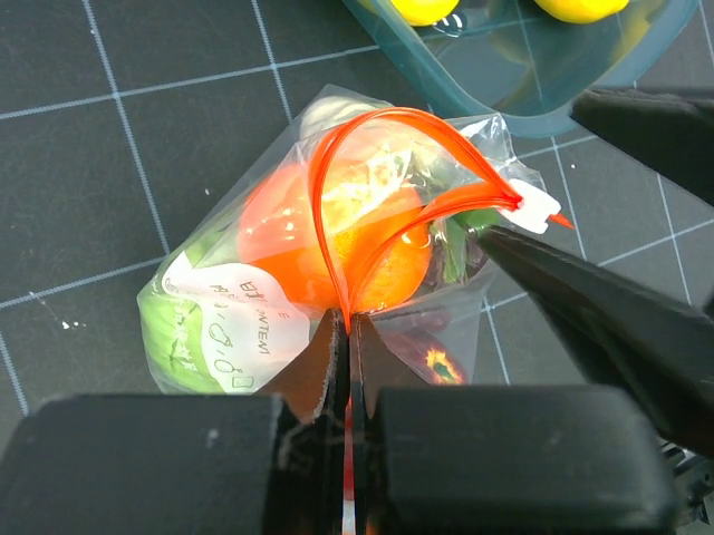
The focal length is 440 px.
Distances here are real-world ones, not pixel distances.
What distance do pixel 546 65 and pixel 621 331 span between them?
0.33 m

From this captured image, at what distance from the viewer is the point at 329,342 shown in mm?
113

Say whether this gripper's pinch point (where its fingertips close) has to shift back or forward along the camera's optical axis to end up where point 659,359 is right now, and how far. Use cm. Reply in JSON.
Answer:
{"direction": "back", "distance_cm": 4.4}

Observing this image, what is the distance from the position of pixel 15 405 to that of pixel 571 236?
418mm

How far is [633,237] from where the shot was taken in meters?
0.39

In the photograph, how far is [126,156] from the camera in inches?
10.93

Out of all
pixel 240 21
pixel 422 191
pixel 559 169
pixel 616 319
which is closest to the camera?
pixel 616 319

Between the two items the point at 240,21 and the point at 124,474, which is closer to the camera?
the point at 124,474

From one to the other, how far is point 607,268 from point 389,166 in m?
0.31

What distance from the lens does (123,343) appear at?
0.903 feet

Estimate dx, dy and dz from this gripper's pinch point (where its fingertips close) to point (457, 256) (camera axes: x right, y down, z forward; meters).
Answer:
(0.042, -0.023, 0.019)

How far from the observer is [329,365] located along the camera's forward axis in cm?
9.6

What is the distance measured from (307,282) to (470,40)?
11.41 inches

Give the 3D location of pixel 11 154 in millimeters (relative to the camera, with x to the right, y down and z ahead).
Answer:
(-208, -69, 260)

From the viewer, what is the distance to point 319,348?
109 mm

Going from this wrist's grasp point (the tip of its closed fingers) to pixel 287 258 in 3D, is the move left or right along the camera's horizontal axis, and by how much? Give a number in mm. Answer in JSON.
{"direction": "left", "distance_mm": 22}

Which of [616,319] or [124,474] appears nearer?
[124,474]

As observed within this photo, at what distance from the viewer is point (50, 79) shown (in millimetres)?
266

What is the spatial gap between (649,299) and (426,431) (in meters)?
0.10

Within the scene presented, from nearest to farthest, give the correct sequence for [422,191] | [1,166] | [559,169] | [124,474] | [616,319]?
[124,474] < [616,319] < [422,191] < [1,166] < [559,169]

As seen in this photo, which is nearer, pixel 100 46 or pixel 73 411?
pixel 73 411

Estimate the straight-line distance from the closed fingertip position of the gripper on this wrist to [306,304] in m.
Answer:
0.02

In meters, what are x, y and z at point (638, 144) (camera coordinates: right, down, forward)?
(0.097, -0.043, 0.150)

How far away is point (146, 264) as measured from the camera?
28.0 cm

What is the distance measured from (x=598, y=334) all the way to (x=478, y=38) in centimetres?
30.7

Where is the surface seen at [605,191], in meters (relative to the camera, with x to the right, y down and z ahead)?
(0.218, -0.069, 0.383)

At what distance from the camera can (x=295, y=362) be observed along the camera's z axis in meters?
0.10
